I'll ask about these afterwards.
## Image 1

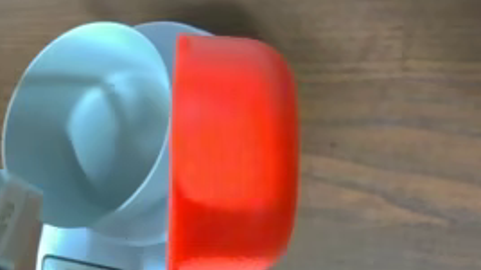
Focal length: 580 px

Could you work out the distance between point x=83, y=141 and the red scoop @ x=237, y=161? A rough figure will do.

They're about 294 mm apart.

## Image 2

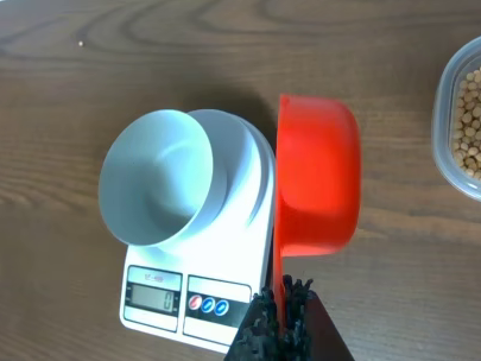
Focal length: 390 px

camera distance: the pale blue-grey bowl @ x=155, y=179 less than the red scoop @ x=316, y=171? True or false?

false

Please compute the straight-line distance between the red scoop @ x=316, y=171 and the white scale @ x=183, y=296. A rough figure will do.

About 296 mm, straight-line.

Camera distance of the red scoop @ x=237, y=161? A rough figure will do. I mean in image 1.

I'd estimate 95 mm.

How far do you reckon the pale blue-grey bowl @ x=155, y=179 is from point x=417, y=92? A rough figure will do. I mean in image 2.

Roughly 257 mm in a straight line.

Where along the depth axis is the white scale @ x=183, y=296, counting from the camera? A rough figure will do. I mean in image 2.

About 363 mm from the camera.

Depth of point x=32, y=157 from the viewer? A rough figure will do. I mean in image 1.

Looks like 351 mm.

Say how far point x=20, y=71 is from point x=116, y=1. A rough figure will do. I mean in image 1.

The distance is about 102 mm.

